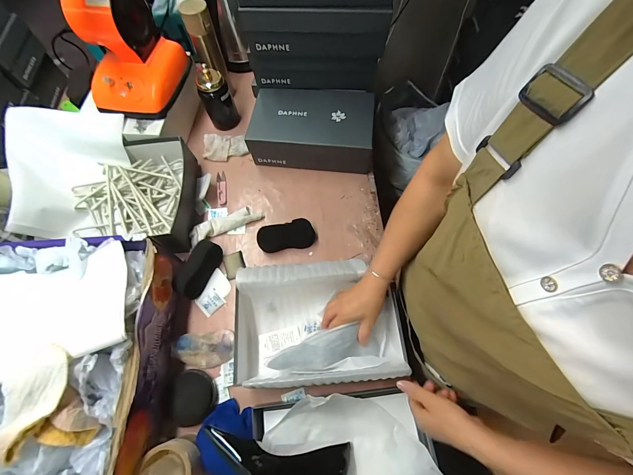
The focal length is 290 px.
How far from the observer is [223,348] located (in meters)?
0.570

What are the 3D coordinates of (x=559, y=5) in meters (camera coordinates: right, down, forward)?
(0.160, -0.153, 0.188)

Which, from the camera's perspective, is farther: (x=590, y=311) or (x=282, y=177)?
(x=282, y=177)

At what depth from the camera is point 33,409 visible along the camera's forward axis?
1.222 ft

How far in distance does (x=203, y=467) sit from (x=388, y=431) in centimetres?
32.5

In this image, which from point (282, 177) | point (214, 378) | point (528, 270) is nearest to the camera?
point (528, 270)

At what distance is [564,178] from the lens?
0.197 meters

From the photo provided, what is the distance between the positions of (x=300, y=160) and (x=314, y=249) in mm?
227

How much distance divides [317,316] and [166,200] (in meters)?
0.469

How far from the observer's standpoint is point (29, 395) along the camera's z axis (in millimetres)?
378

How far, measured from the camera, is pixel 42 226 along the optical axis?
1.938ft

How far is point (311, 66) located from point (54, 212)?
64.5 centimetres

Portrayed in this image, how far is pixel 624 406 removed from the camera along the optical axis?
7.34 inches

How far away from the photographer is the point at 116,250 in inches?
20.04

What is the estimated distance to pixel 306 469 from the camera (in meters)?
0.455

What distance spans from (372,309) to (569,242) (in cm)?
33.0

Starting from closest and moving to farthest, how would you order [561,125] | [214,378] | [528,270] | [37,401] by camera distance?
[561,125], [528,270], [37,401], [214,378]

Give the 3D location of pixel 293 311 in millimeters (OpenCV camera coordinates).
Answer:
(-47, 154, 593)

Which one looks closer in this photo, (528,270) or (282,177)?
(528,270)

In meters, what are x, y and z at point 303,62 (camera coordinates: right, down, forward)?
(-0.030, -0.395, 0.644)

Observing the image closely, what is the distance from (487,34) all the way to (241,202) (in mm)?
851

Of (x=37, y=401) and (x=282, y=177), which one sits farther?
(x=282, y=177)

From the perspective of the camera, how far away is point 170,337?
56.0 cm
